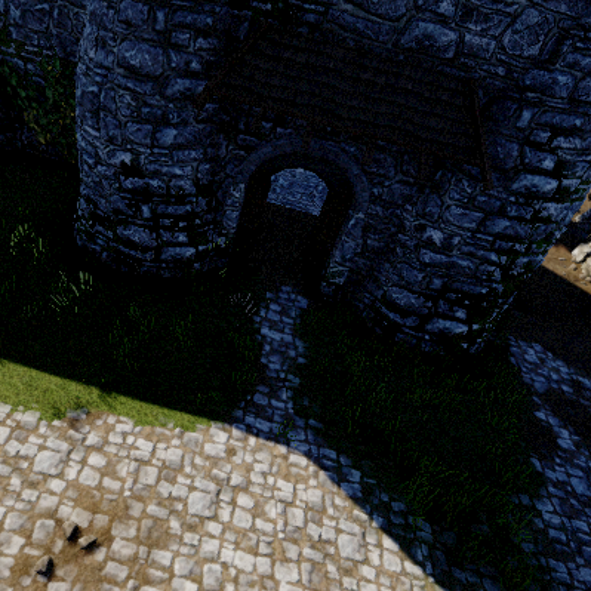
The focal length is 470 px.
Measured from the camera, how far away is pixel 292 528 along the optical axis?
8531mm

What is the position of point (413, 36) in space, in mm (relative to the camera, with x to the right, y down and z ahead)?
(2217, -5048, 9517)

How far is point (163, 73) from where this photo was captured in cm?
947

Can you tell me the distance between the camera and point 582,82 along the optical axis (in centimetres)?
973

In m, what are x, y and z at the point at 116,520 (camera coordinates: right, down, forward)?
(-3.01, 3.73, 7.59)

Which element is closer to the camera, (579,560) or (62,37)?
(579,560)

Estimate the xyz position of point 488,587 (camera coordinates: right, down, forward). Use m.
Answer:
(3.37, 5.25, 9.13)

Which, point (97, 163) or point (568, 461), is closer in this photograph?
point (97, 163)

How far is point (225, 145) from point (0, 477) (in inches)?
326

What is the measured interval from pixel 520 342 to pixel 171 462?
438 inches

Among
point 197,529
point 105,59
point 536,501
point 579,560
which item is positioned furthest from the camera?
point 536,501

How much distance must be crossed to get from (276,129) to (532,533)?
33.2ft

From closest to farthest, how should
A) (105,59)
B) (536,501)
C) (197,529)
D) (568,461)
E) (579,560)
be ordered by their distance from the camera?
(197,529) < (105,59) < (579,560) < (536,501) < (568,461)

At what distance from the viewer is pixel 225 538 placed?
314 inches

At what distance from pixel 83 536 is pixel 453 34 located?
36.5ft

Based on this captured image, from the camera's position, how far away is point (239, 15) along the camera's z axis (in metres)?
9.34

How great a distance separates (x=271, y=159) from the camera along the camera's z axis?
12.4 metres

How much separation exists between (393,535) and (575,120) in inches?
345

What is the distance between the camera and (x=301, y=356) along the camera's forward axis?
39.4 ft

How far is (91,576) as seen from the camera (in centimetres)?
690

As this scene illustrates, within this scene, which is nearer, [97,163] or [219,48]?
[219,48]

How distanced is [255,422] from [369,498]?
2642 millimetres

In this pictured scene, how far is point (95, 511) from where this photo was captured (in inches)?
298
